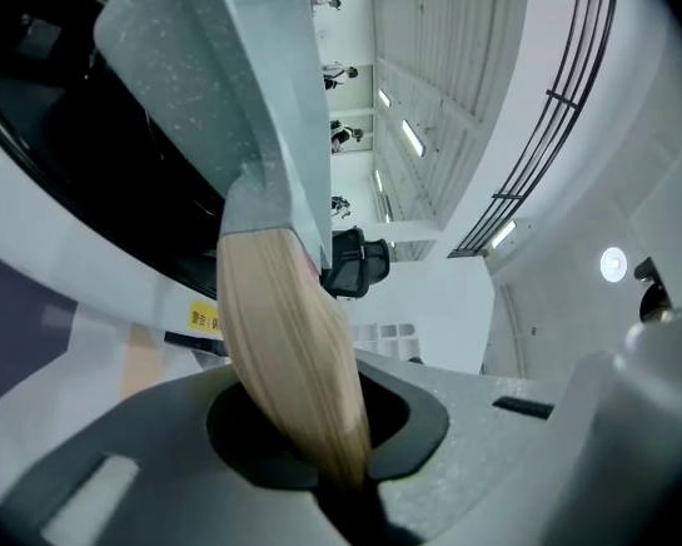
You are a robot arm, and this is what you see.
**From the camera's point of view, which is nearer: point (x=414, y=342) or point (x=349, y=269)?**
Point (x=349, y=269).

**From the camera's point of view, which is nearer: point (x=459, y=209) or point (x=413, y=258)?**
Point (x=459, y=209).

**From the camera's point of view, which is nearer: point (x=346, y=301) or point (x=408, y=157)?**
Point (x=346, y=301).

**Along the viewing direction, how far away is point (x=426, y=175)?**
~3.2 m.

